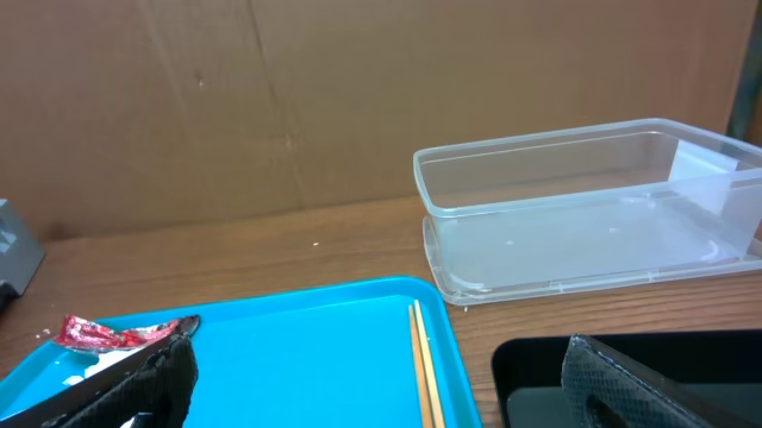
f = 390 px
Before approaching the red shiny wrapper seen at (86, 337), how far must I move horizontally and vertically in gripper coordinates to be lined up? left: 282 mm and down: 191 mm
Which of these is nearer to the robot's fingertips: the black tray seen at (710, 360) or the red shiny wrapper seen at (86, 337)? the black tray
